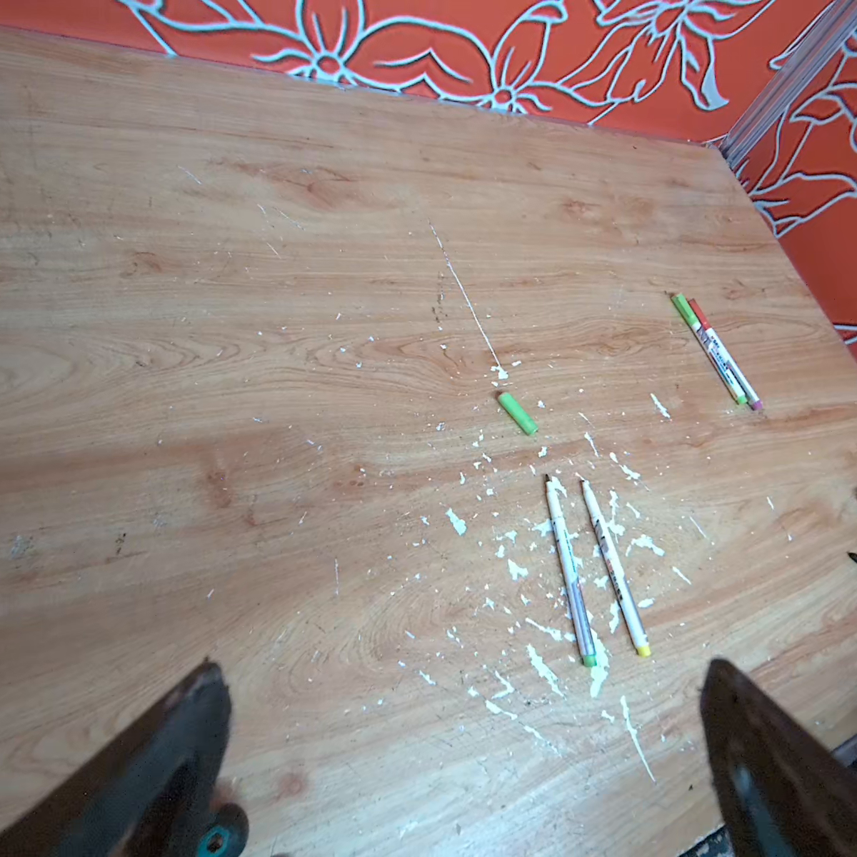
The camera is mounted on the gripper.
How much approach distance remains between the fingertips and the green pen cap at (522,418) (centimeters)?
Close to 30.8 cm.
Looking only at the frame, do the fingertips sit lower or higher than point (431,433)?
The fingertips are lower in the frame.
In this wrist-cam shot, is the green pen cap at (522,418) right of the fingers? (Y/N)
Y.
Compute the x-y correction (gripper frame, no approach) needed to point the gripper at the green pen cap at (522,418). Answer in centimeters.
It's 5.9 cm right and 10.3 cm down.
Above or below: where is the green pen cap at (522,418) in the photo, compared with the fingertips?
In the photo, the green pen cap at (522,418) is above the fingertips.
